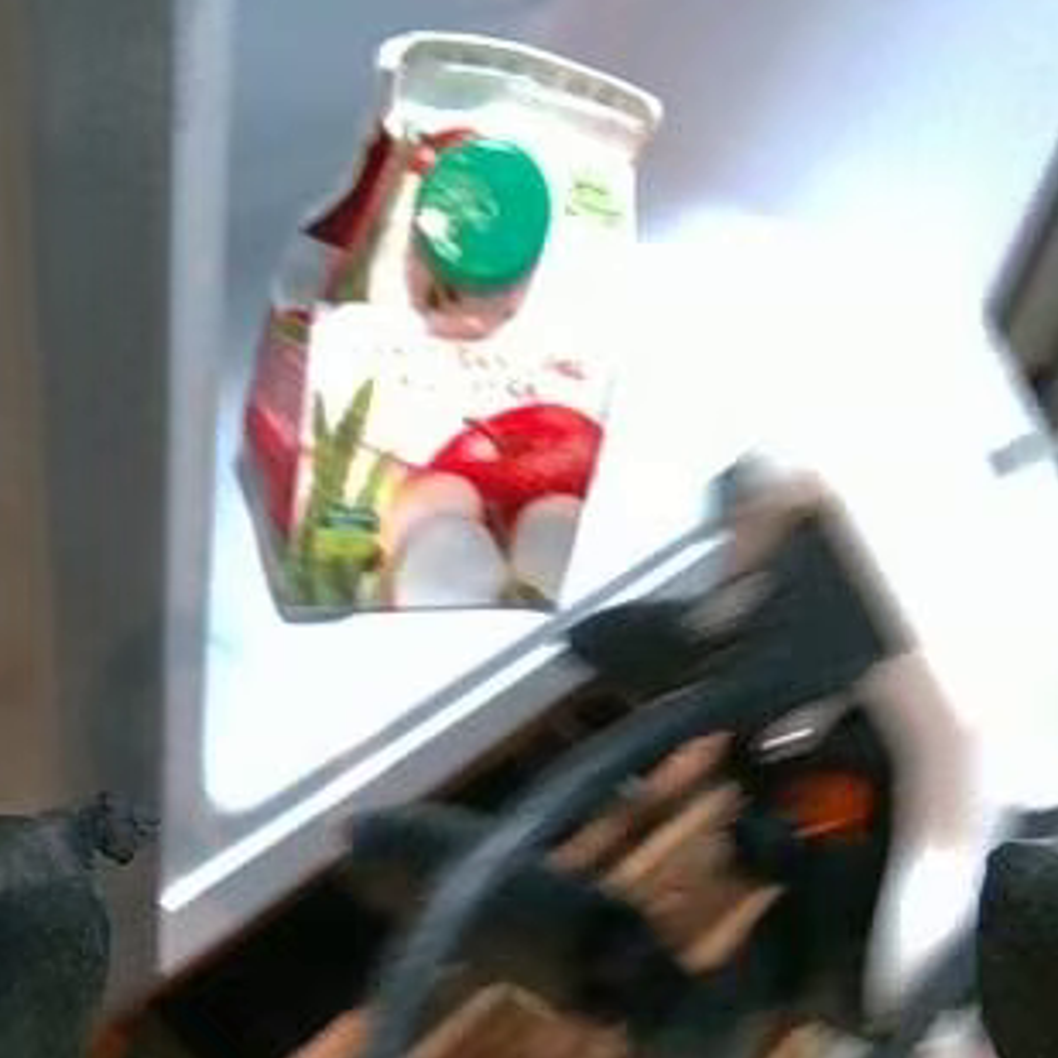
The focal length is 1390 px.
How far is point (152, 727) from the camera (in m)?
0.229
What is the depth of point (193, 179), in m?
0.168
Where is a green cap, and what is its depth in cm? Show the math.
Location: (481, 203)
Opposite edges: (482, 138), (482, 289)
Apparent span = 289 − 138 = 151 px
Real span ≈ 2.9 cm
Distance from the camera = focal length × real span ÷ apparent span = 1390 × 2.9 ÷ 151 = 26.7 cm
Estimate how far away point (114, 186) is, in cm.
16.0
